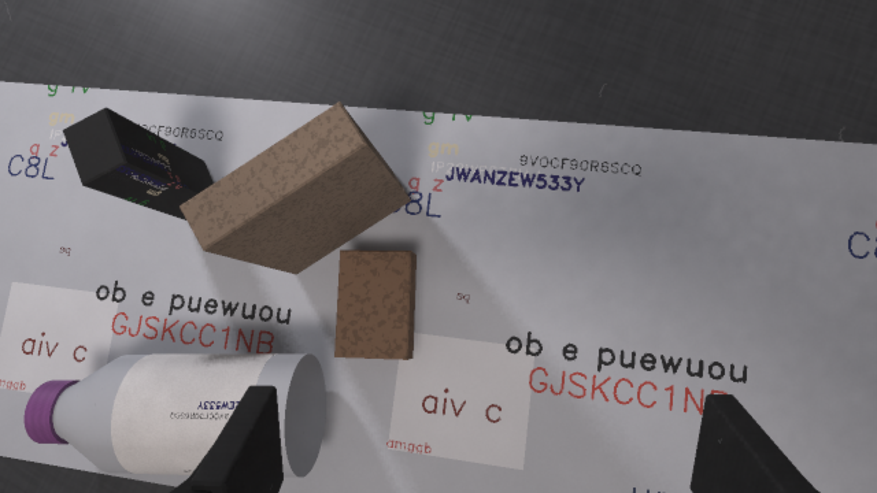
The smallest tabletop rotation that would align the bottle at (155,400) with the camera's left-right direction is 0 degrees.
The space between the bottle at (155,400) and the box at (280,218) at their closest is 4.0 cm.
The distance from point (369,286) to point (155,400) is 10.5 cm.
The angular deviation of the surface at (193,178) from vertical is 0 degrees.
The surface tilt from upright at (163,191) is 0 degrees.
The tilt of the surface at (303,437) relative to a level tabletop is 90 degrees.
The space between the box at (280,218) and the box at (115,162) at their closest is 4.0 cm.
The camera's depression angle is 79 degrees.
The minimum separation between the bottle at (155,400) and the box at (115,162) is 7.1 cm.
